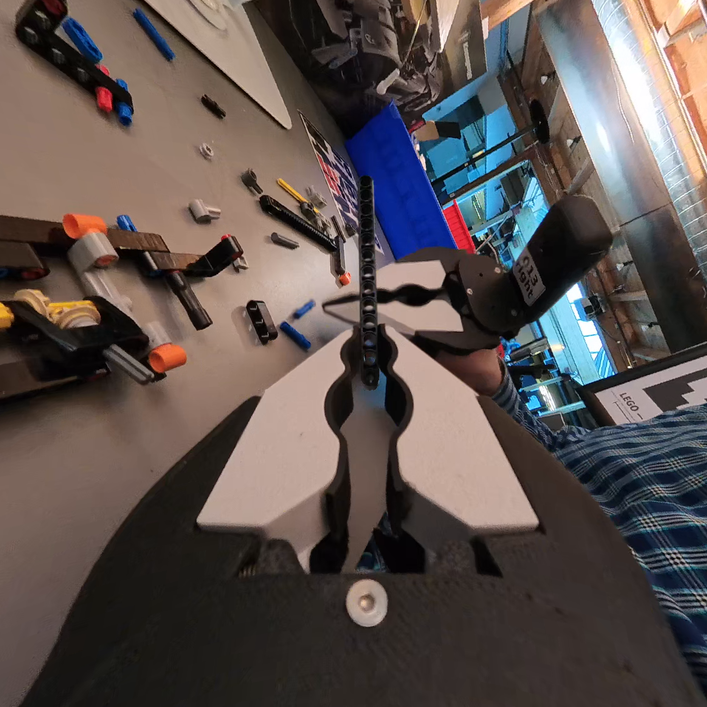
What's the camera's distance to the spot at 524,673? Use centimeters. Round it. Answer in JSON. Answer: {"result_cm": 4}
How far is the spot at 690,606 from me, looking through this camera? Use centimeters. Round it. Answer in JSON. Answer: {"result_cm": 17}
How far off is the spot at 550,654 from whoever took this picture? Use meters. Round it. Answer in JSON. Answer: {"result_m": 0.04}
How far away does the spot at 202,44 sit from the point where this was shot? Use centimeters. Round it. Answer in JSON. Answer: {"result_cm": 26}
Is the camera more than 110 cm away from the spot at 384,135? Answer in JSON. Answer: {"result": false}
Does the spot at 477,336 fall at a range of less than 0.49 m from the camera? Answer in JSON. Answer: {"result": true}
